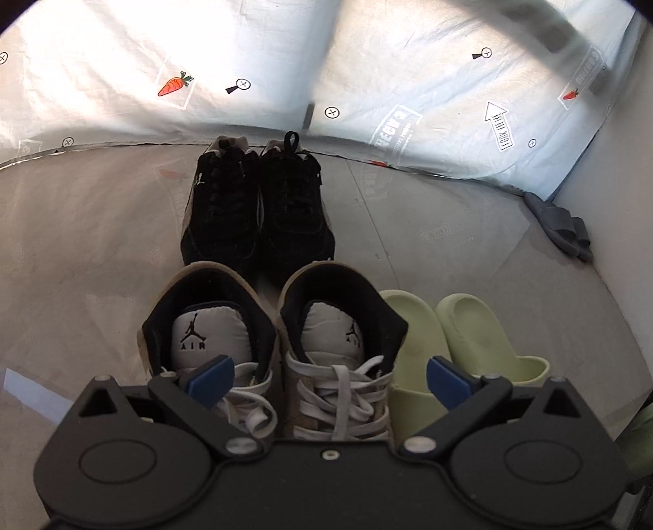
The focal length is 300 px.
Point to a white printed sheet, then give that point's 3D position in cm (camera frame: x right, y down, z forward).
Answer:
[244, 61], at (-16.0, -40.1, 43.1)

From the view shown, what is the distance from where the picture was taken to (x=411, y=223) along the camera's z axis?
0.495 meters

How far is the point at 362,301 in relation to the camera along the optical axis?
24.8 centimetres

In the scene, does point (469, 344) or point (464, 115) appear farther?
point (464, 115)

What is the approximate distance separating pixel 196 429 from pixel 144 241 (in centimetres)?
33.8

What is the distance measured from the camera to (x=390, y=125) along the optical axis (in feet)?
1.962

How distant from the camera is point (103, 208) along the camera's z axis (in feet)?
1.107

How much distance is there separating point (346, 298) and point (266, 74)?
0.470 metres

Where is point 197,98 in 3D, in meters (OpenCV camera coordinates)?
(-0.263, -0.359, 0.472)

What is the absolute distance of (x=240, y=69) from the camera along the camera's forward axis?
443mm

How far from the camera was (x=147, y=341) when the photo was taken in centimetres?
15.7

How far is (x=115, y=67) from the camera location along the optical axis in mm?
353

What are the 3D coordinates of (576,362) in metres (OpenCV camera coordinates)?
(0.427, 0.140, 0.394)

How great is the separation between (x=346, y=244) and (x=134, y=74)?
0.521m

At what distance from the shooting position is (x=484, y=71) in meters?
0.490

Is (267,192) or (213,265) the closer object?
(213,265)

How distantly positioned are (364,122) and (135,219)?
19.14 inches

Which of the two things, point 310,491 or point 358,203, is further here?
point 358,203

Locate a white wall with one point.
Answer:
(624, 171)
